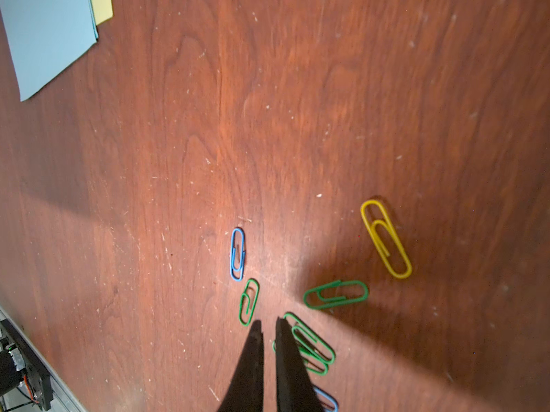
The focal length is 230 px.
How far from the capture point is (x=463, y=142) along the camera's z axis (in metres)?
0.069

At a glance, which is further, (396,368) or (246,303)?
(246,303)

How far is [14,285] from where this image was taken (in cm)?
36.4

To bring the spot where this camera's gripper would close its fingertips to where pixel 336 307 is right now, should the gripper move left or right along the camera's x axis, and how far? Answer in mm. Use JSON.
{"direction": "right", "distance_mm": 27}

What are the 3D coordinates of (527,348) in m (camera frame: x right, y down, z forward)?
(0.076, 0.040, 0.072)

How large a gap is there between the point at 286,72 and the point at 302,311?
9.6cm

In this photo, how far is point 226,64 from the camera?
0.103m

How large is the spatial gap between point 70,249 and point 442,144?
1.006 ft

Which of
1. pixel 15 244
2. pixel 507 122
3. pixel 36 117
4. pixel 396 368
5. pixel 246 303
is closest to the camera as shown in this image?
pixel 507 122

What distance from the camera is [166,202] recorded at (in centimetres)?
14.2

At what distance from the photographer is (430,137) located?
0.073 metres

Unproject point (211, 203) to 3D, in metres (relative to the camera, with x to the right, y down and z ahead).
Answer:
(-0.034, -0.001, 0.123)

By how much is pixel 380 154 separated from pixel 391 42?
32 mm

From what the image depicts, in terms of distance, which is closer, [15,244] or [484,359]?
[484,359]

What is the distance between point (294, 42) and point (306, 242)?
7.4cm

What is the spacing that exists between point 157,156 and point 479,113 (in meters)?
0.147

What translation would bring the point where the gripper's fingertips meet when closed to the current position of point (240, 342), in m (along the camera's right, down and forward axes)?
(-0.019, 0.023, 0.036)

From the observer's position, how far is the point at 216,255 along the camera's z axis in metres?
0.129

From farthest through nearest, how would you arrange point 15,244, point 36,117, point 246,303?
point 15,244 > point 36,117 > point 246,303

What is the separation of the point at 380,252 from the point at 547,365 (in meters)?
0.053

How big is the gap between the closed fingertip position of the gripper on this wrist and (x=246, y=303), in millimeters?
32

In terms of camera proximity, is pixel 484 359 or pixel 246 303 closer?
pixel 484 359

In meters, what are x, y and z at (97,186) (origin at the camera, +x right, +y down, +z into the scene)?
(-0.139, -0.014, 0.179)

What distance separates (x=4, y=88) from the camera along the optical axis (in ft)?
0.779

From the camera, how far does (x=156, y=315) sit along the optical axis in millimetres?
172

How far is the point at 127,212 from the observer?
165mm

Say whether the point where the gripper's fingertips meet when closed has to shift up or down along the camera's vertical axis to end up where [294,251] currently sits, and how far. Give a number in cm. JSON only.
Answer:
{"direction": "up", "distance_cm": 3.0}
